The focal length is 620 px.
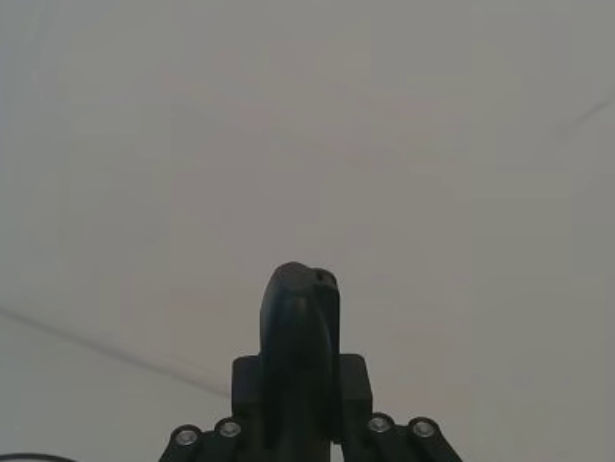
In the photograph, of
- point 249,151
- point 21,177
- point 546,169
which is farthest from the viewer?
point 21,177

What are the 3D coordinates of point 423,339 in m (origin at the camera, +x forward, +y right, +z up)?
(0.600, 0.111, -0.104)

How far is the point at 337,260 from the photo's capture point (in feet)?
2.023

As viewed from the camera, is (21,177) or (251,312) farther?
(21,177)

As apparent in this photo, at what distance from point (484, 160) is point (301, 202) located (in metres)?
0.178

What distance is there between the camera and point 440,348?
23.45 inches

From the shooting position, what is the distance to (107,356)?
0.730 m

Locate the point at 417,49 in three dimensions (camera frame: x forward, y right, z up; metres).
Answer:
(0.553, 0.096, 0.159)

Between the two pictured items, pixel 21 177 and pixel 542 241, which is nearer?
pixel 542 241

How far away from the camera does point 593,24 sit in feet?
1.650

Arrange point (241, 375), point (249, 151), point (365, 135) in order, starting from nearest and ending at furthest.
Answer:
point (241, 375) → point (365, 135) → point (249, 151)

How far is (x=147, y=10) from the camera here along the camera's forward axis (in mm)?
642

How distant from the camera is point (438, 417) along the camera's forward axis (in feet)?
1.997

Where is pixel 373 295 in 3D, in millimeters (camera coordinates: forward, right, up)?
(610, 64, -63)

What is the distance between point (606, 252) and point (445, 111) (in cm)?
18.0

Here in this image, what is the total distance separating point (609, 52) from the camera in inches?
19.80

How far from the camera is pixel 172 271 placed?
0.690m

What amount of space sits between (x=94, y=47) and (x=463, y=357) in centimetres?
50.7

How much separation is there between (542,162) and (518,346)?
16.7cm

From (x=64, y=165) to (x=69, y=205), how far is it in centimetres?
4.9

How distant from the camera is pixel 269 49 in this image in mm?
601

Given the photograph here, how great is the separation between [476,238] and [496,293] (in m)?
0.053

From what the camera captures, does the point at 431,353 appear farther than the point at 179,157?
No
